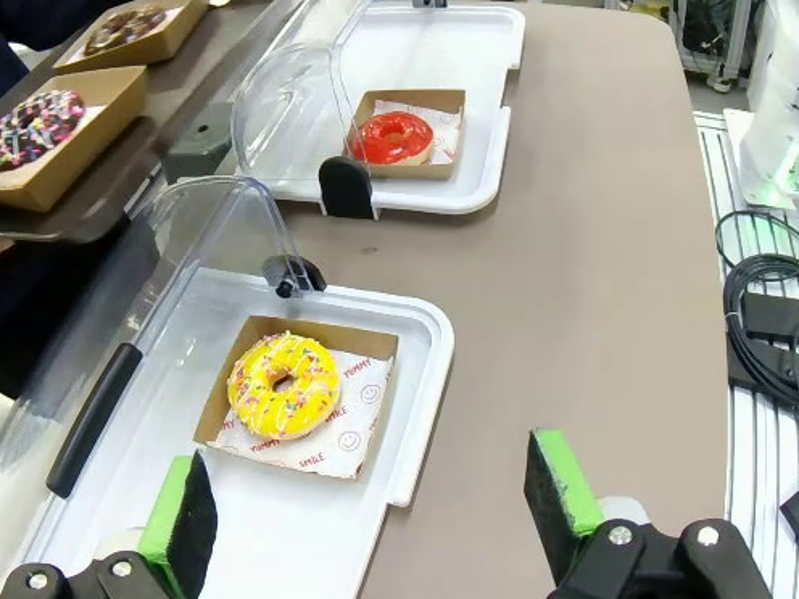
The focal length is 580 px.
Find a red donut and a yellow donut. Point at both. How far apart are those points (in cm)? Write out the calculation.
Red donut: at (398, 136), depth: about 65.1 cm
Yellow donut: at (287, 413), depth: about 45.0 cm
Offset in the image plane: about 28.7 cm
Depth offset = 65.1 - 45.0 = 20.1 cm
Distance = sqrt(offset in the image plane^2 + depth offset^2) = sqrt(28.7^2 + 20.1^2) = 35.0 cm
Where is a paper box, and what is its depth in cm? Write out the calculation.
Position in the image: (334, 450)
Edges: (217, 376), (383, 410)
Span in the image = sqrt((383 - 217)^2 + (410 - 376)^2) = 169 px
Physical span: about 14.4 cm
Distance from the camera = focal length * physical span / span in the image = 580 * 14.4 / 169 = 49.4 cm
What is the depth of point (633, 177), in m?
0.594
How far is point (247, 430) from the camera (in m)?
0.463
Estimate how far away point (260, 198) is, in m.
0.429
